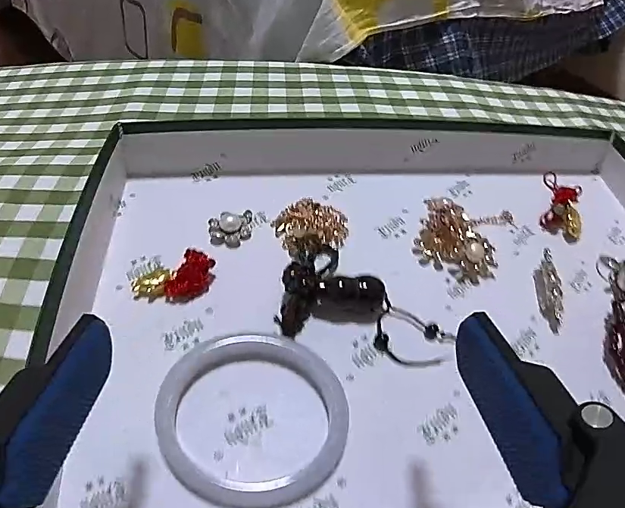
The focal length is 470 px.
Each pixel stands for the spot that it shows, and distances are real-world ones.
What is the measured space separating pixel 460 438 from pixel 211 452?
9.2 centimetres

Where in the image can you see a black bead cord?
(332, 297)

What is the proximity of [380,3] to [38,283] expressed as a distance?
0.434 meters

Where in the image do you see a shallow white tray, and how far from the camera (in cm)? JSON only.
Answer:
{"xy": [135, 161], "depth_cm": 24.7}

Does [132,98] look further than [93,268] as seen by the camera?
Yes

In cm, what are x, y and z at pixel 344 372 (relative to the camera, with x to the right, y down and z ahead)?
(1.3, 4.7, 18.2)

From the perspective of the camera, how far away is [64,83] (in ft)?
1.202

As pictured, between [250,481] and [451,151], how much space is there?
0.212 m

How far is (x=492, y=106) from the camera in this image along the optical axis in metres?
0.385

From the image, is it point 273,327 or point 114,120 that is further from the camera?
point 114,120

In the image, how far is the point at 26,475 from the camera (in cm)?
6.7

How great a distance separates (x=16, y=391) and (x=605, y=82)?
1.858m

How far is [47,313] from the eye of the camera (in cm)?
14.9

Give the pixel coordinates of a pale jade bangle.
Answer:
(252, 420)

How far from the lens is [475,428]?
0.549ft

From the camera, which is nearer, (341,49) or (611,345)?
(611,345)

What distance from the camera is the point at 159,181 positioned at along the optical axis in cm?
25.2

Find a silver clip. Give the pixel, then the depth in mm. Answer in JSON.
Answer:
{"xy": [549, 290], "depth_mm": 217}

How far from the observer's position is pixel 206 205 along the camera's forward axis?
0.791 feet

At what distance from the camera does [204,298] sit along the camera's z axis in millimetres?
201

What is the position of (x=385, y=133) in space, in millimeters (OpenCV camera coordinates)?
(42, -68, 256)
